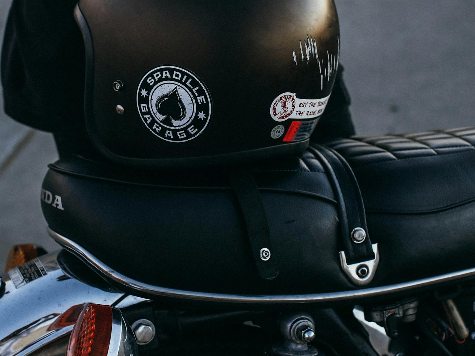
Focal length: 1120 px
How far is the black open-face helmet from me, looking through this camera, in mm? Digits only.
1133
